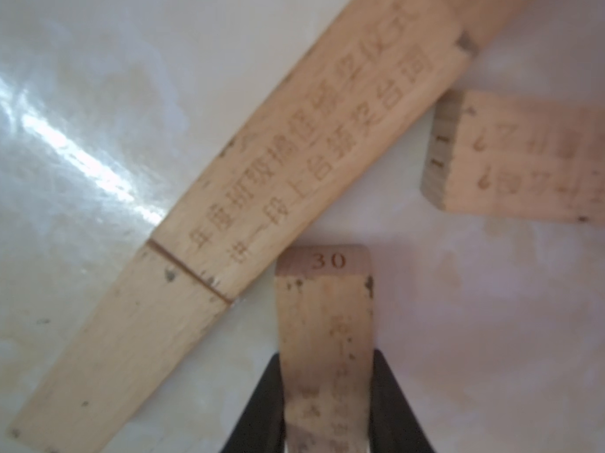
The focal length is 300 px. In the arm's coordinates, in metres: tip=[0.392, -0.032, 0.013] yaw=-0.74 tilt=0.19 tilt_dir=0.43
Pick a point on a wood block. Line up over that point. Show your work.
Wood block: at (323, 277)
Going straight down, the gripper lands at: (322, 368)
Error right in the picture ≈ -0.001 m
Error up in the picture ≈ 0.038 m
Picture right, in the arm's axes = (cos(yaw), sin(yaw)) = (cos(-0.74), sin(-0.74)) = (0.738, -0.674)
Picture up, in the arm's axes = (-sin(yaw), cos(yaw)) = (0.674, 0.738)
Move = error right × picture right + error up × picture up = -0.001 × (0.738, -0.674) + 0.038 × (0.674, 0.738) = (0.025, 0.029) m
Goal = tip + move = (0.392, -0.032) + (0.025, 0.029) = (0.417, -0.003) m
Distance to move = √(0.025² + 0.029²) = 0.038 m
Already lined up (within 0.02 m)? 0.038 ≥ 0.02, so no
